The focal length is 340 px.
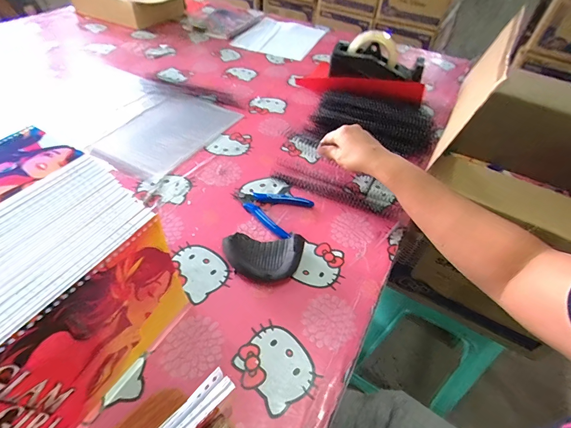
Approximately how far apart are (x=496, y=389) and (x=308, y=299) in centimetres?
106.6

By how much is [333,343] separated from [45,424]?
0.891ft

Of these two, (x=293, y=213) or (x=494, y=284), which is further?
(x=293, y=213)

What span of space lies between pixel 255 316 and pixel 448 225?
0.826 feet

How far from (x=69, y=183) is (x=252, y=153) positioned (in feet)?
1.114

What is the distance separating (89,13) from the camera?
1040 millimetres

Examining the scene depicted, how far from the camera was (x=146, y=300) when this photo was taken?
1.093 feet

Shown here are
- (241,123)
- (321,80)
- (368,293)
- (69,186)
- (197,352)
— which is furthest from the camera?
(321,80)

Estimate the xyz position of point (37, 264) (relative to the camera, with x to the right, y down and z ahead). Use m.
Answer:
(-0.184, 0.038, 0.251)

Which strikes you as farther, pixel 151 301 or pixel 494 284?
pixel 494 284

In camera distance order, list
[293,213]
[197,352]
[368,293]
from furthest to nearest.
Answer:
[293,213]
[368,293]
[197,352]

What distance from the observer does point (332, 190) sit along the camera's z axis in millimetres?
546

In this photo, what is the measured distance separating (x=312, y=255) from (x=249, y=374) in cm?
17.3

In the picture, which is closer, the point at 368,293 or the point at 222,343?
the point at 222,343

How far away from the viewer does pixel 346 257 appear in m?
0.462

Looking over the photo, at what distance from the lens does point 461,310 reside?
64.3 centimetres

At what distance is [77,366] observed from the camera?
0.285 meters

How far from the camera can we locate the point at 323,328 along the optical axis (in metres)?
0.391

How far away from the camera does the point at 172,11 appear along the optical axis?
43.10 inches

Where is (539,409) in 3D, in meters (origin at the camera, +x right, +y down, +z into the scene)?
(0.809, 0.624, 1.072)

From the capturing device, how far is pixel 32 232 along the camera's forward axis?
10.69 inches

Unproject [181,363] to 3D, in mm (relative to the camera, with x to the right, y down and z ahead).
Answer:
(-109, 155, 351)

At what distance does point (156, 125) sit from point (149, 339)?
41.3cm
